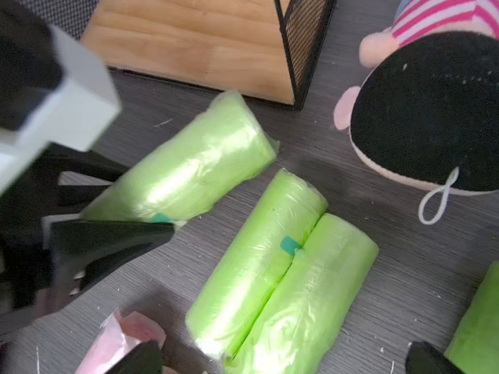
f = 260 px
Operator: Up or down in the image to point at the lime green roll located at (222,150)?
Robot: up
Operator: Estimate how far the lime green roll located at (222,150) sits to the left or right of the gripper tips. In centimetres, please. No need to be exact.
Robot: left: 4 centimetres
Operator: Could you work out how far sideways the hand needs to shift to line up with the pink roll located at (127,330), in centimetres? No need to be exact.
Robot: left: 13 centimetres
Operator: Determine if the end effector, advanced 4.6 centimetres along its pointing direction, would still be short of the pink roll located at (127,330). (Y/N)
Robot: Y
